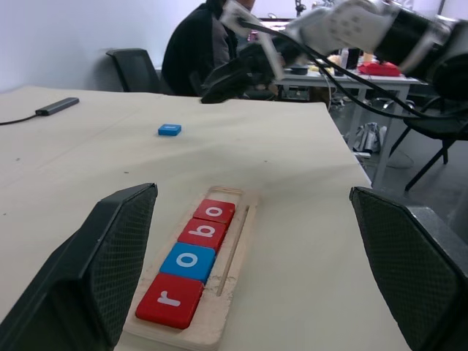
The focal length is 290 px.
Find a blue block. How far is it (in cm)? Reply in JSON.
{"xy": [187, 261], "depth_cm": 22.0}
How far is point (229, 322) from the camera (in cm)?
20.0
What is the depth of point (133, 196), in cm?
8.4
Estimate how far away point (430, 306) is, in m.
0.06
